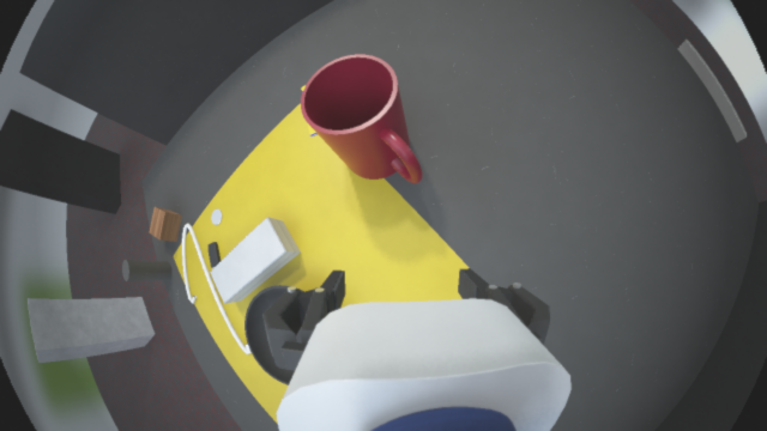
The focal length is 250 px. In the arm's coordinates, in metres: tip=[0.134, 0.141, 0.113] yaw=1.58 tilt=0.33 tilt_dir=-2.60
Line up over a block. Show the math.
Block: pixel (254, 260)
Going straight down, the gripper lands at: (411, 273)
Error right in the picture ≈ -0.158 m
Error up in the picture ≈ 0.010 m
Picture right, in the arm's axes = (cos(yaw), sin(yaw)) = (cos(1.58), sin(1.58)) = (-0.009, 1.000)
Picture up, in the arm's axes = (-sin(yaw), cos(yaw)) = (-1.000, -0.009)
Move = error right × picture right + error up × picture up = -0.158 × (-0.009, 1.000) + 0.010 × (-1.000, -0.009) = (-0.009, -0.158) m
Target = tip + move = (0.134, 0.141) + (-0.009, -0.158) = (0.125, -0.017) m
Distance to move = √((-0.009)² + (-0.158)²) = 0.158 m
Lined up already (within 0.02 m)? 0.158 ≥ 0.02, so no
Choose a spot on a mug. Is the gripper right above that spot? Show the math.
Mug: pixel (354, 104)
Going straight down, the gripper lands at: (411, 273)
Error right in the picture ≈ -0.048 m
Error up in the picture ≈ 0.164 m
Picture right, in the arm's axes = (cos(yaw), sin(yaw)) = (cos(1.58), sin(1.58)) = (-0.009, 1.000)
Picture up, in the arm's axes = (-sin(yaw), cos(yaw)) = (-1.000, -0.009)
Move = error right × picture right + error up × picture up = -0.048 × (-0.009, 1.000) + 0.164 × (-1.000, -0.009) = (-0.164, -0.049) m
Target = tip + move = (0.134, 0.141) + (-0.164, -0.049) = (-0.030, 0.092) m
Distance to move = √((-0.164)² + (-0.049)²) = 0.171 m
Lined up (within 0.02 m)? 0.171 ≥ 0.02, so no
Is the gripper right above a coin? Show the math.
Coin: pixel (217, 217)
Going straight down, the gripper lands at: (411, 273)
Error right in the picture ≈ -0.255 m
Error up in the picture ≈ 0.063 m
Picture right, in the arm's axes = (cos(yaw), sin(yaw)) = (cos(1.58), sin(1.58)) = (-0.009, 1.000)
Picture up, in the arm's axes = (-sin(yaw), cos(yaw)) = (-1.000, -0.009)
Move = error right × picture right + error up × picture up = -0.255 × (-0.009, 1.000) + 0.063 × (-1.000, -0.009) = (-0.061, -0.256) m
Target = tip + move = (0.134, 0.141) + (-0.061, -0.256) = (0.073, -0.115) m
Distance to move = √((-0.061)² + (-0.256)²) = 0.263 m
Lined up (within 0.02 m)? 0.263 ≥ 0.02, so no
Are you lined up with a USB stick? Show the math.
USB stick: pixel (213, 254)
Going straight down, the gripper lands at: (411, 273)
Error right in the picture ≈ -0.253 m
Error up in the picture ≈ 0.012 m
Picture right, in the arm's axes = (cos(yaw), sin(yaw)) = (cos(1.58), sin(1.58)) = (-0.009, 1.000)
Picture up, in the arm's axes = (-sin(yaw), cos(yaw)) = (-1.000, -0.009)
Move = error right × picture right + error up × picture up = -0.253 × (-0.009, 1.000) + 0.012 × (-1.000, -0.009) = (-0.010, -0.253) m
Target = tip + move = (0.134, 0.141) + (-0.010, -0.253) = (0.124, -0.112) m
Distance to move = √((-0.010)² + (-0.253)²) = 0.253 m
Lined up (within 0.02 m)? 0.253 ≥ 0.02, so no
